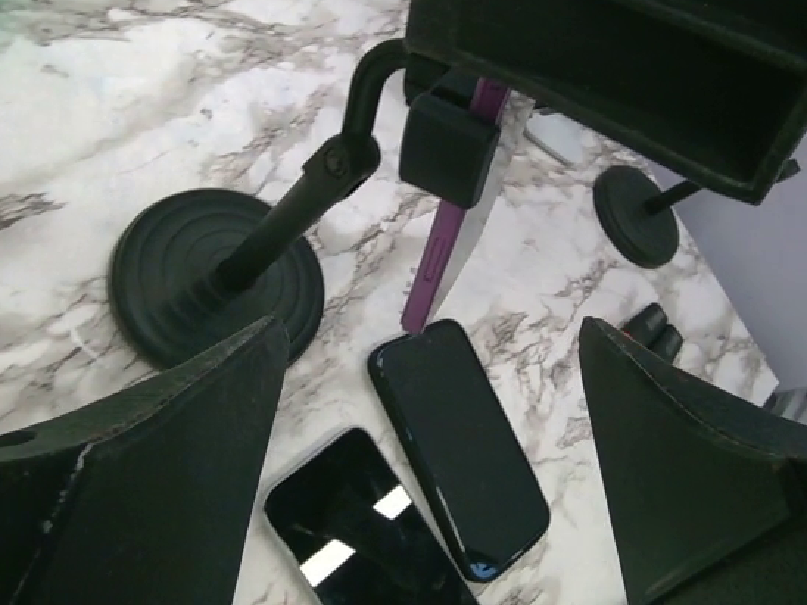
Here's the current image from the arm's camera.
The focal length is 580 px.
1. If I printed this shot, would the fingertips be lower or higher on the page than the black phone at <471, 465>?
The fingertips are higher in the shot.
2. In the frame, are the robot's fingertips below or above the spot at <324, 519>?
The robot's fingertips appear above the spot at <324, 519> in the frame.
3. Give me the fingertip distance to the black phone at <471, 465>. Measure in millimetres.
That's about 231 millimeters.
